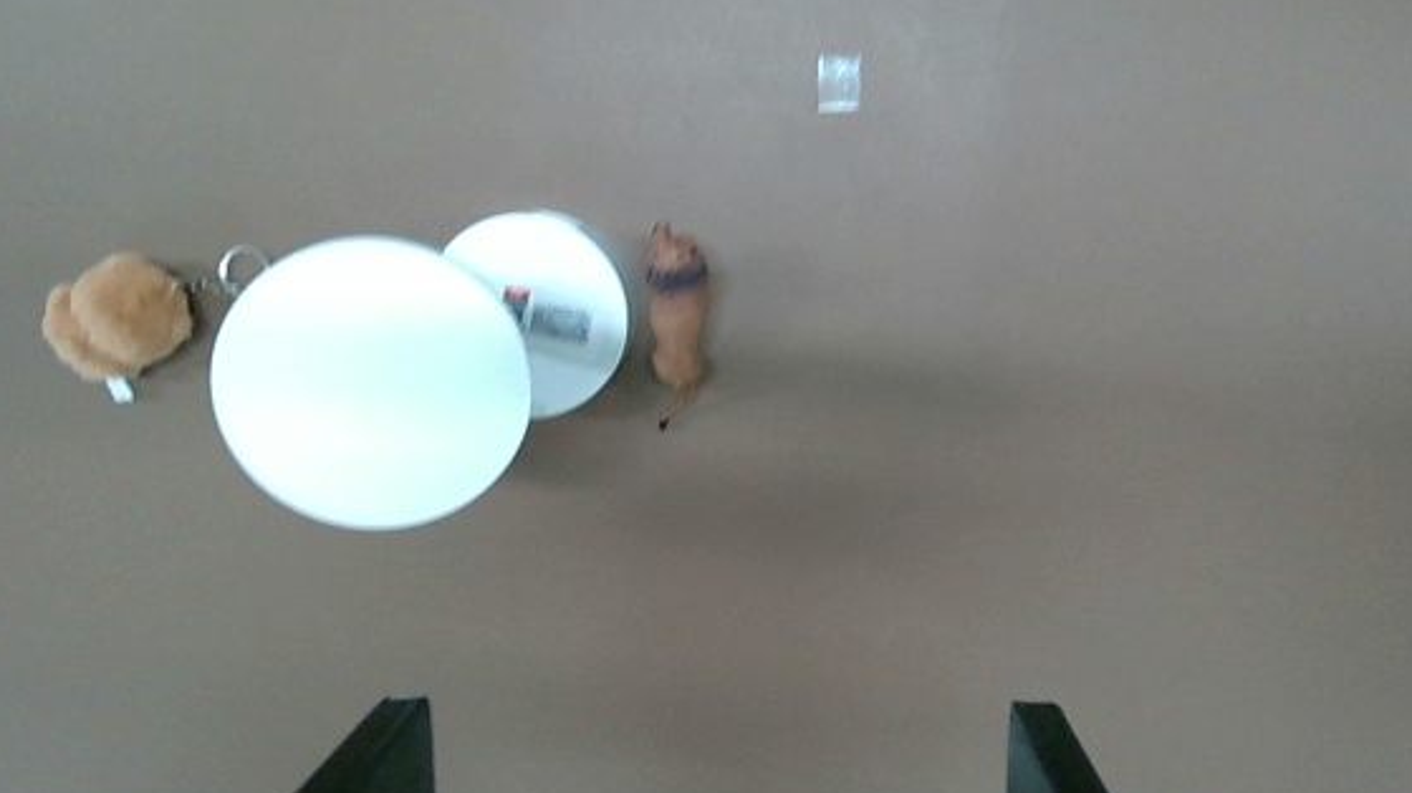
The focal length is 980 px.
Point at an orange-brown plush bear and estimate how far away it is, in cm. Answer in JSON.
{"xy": [117, 319], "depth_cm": 54.8}
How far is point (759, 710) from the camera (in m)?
0.643
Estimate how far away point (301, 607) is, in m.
0.627
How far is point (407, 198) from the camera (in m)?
0.579
